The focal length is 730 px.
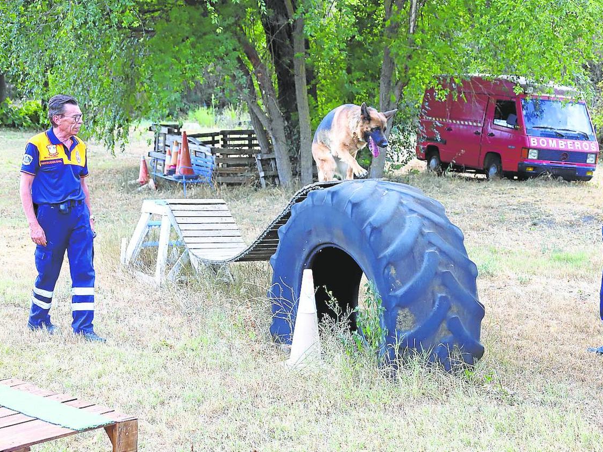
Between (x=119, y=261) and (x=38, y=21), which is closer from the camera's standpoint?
(x=119, y=261)

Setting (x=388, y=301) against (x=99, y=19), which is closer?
(x=388, y=301)

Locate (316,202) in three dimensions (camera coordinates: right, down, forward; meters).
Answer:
(0.11, -0.18, 5.41)

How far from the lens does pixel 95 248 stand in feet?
32.3

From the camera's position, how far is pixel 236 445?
396 cm

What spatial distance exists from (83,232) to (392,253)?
2.71 m

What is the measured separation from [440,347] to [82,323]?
2967mm

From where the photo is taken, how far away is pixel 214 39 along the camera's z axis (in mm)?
13559

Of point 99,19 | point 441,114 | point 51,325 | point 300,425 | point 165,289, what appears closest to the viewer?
point 300,425

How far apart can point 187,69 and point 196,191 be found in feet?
10.4

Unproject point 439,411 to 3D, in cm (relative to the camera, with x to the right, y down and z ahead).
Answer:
(81, 109, 432)

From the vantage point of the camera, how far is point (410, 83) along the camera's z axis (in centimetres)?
1513

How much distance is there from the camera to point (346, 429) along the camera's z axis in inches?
162

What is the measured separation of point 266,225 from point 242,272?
15.0ft

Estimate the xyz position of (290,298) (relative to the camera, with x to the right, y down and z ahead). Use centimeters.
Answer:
(-9, 57, 578)

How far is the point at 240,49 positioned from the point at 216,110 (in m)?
20.7

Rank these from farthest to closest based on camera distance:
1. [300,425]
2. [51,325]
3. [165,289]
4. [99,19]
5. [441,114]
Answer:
[441,114], [99,19], [165,289], [51,325], [300,425]

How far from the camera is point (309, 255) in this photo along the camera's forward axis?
5.60 m

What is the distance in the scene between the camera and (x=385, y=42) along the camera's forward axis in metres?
14.7

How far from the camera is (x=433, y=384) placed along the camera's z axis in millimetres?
4612

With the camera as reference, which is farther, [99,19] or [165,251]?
[99,19]

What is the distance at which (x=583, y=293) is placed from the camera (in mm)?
7784

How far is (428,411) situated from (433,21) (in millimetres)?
10942
